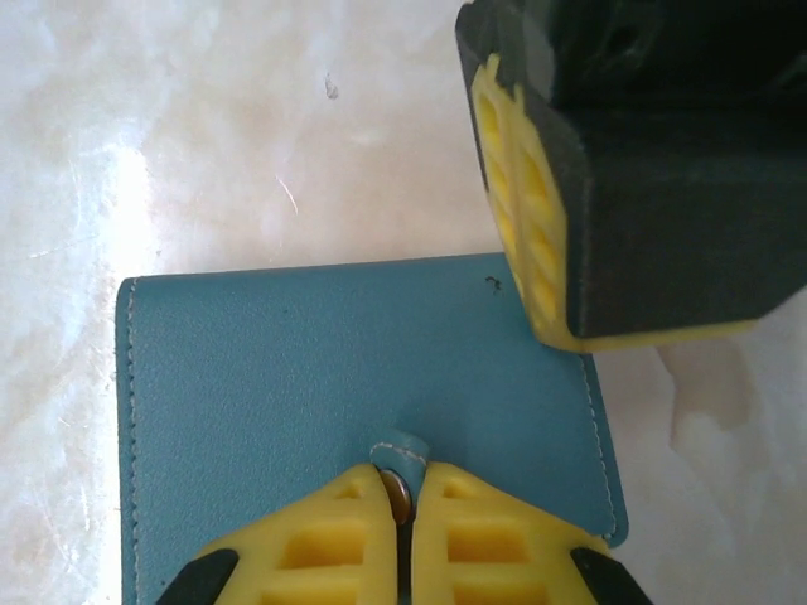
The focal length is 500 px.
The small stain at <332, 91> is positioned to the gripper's left.
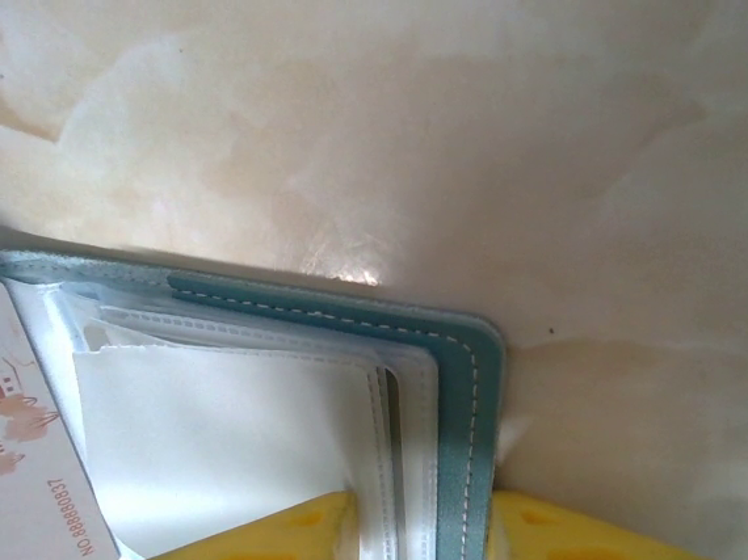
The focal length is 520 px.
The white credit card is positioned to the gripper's left.
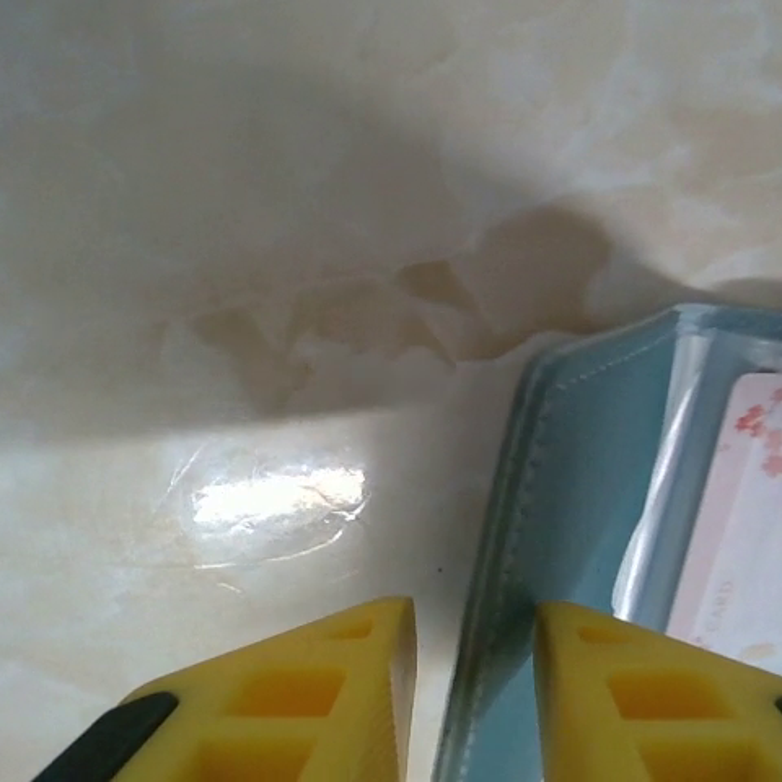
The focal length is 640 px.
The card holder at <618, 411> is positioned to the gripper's right.
